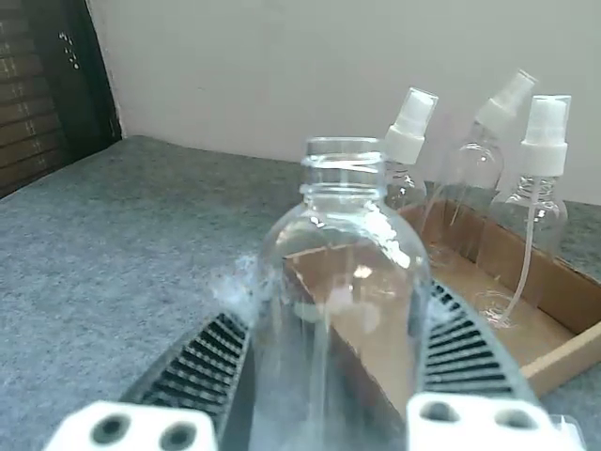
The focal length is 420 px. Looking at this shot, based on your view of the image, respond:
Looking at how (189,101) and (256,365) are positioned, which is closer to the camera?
(256,365)

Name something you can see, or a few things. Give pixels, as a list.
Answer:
- open bottle (343, 235)

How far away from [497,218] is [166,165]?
1.281 feet

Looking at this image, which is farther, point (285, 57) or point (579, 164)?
point (285, 57)

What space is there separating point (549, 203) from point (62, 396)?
29.9 centimetres

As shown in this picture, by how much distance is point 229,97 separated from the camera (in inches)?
19.81

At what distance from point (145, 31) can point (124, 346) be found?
1.268ft

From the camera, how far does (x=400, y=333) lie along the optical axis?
0.103 meters

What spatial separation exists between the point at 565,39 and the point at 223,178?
0.348 m

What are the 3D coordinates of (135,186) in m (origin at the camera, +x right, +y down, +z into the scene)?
(-0.183, -0.043, 0.470)

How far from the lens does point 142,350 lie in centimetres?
27.5

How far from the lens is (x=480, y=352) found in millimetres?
93

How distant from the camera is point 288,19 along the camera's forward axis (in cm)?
43.0

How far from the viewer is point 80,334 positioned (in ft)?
0.947

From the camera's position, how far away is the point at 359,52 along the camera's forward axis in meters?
0.419

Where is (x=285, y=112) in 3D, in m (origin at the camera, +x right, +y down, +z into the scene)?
(-0.017, -0.129, 0.484)

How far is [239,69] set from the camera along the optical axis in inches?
18.89

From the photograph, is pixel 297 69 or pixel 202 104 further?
pixel 202 104
